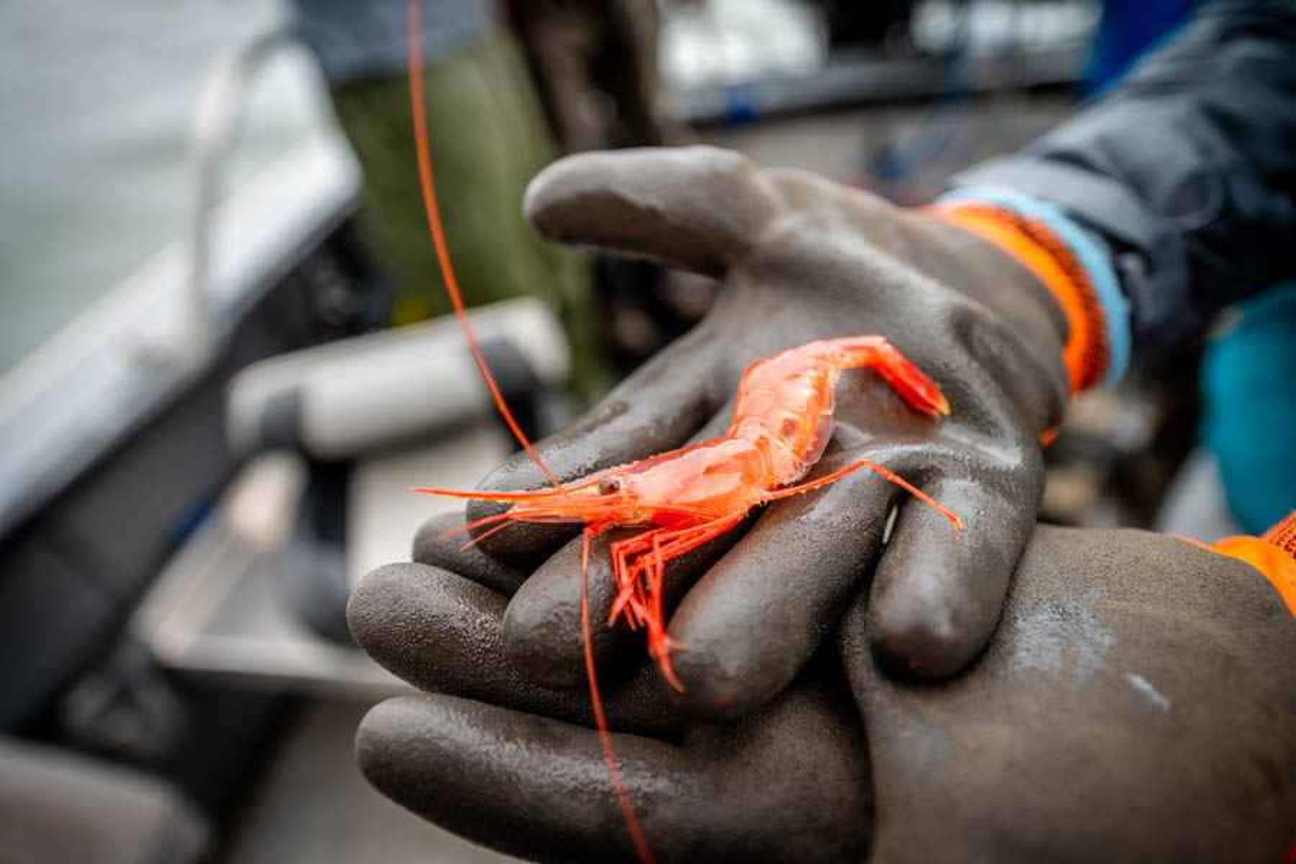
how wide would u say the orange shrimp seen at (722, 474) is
2.2 cm
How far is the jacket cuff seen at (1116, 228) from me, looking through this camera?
28.2 cm
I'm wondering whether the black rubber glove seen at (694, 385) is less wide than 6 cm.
no
